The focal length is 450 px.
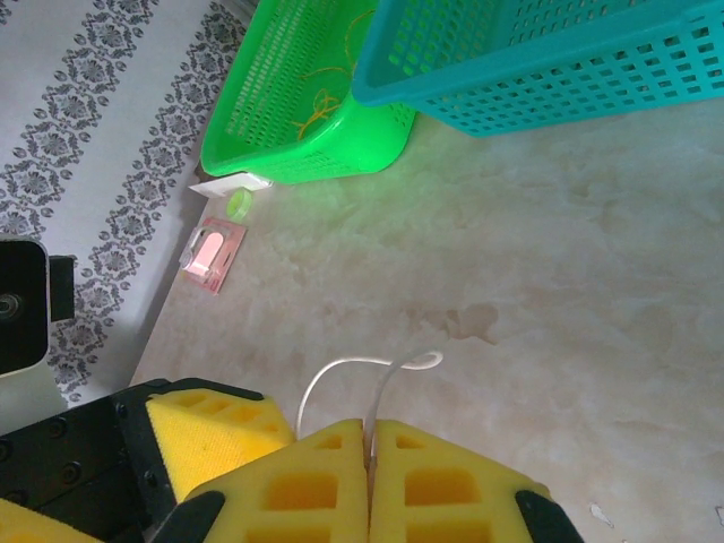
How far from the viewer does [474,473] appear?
0.226 ft

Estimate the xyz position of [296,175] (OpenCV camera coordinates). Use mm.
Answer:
(-70, -107, 475)

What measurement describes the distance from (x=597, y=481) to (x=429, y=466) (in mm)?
199

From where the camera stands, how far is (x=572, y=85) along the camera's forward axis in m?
0.25

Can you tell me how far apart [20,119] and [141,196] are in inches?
6.84

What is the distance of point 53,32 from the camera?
592 mm

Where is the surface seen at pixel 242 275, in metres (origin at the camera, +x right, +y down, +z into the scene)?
(-0.144, -0.001, 0.535)

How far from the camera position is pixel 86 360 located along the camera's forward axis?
2.168ft

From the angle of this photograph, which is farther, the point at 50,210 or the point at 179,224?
the point at 179,224

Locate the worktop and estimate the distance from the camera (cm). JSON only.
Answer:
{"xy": [566, 284], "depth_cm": 26.9}

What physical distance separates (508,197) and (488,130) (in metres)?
0.06

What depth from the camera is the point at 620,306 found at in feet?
0.80

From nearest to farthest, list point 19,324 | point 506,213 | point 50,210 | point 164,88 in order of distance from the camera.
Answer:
point 19,324, point 506,213, point 50,210, point 164,88

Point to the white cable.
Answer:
(361, 360)

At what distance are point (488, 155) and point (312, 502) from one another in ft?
1.06

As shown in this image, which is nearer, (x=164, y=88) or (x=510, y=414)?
(x=510, y=414)

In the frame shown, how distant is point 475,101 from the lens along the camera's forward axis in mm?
286

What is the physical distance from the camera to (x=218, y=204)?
65.5 centimetres

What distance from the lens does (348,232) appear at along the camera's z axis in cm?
42.9
